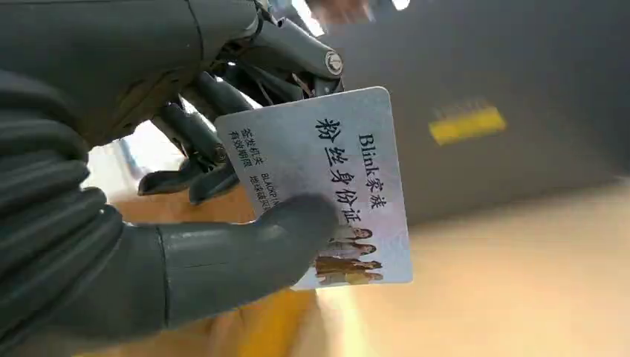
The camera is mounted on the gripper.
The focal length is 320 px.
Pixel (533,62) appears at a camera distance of 32.1 centimeters.
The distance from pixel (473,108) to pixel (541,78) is 6.8 centimeters.
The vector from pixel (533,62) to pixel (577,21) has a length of 4.8 centimeters.
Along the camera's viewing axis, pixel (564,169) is 34.7 centimeters out.
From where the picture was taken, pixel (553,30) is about 30.9 centimeters away.
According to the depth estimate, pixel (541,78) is 32.4 centimeters from the camera.
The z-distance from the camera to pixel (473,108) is 34.6 centimeters.
